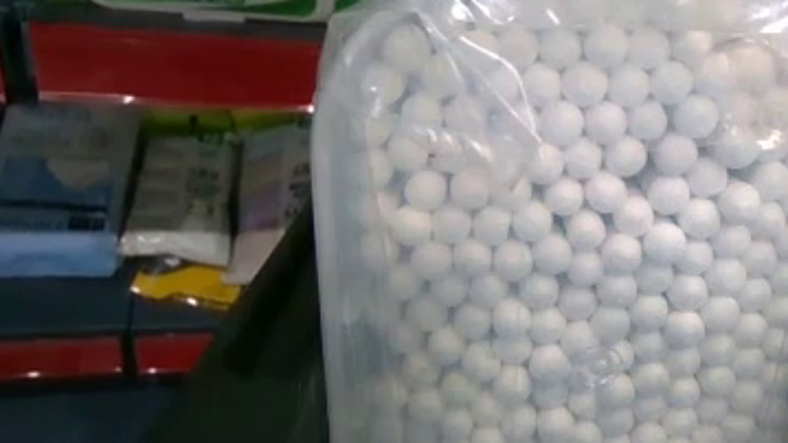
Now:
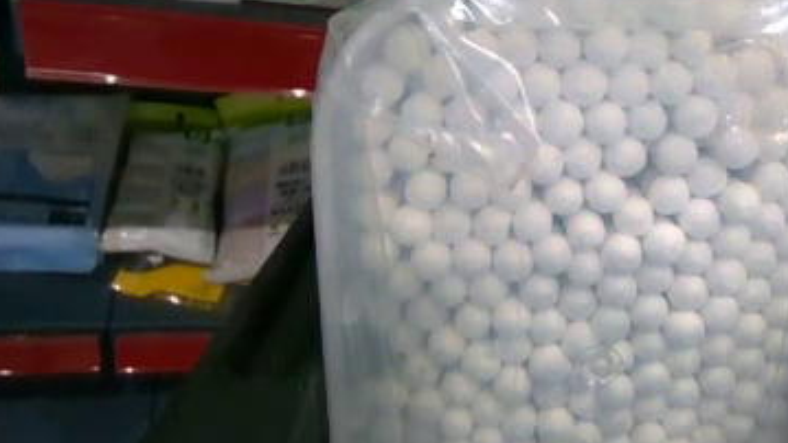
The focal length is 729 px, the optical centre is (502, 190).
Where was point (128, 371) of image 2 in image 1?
[151, 372]
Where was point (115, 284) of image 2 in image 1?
[134, 286]
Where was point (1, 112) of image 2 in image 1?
[19, 119]
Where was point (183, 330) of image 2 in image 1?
[194, 331]
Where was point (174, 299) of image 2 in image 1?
[192, 301]
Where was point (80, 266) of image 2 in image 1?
[100, 270]
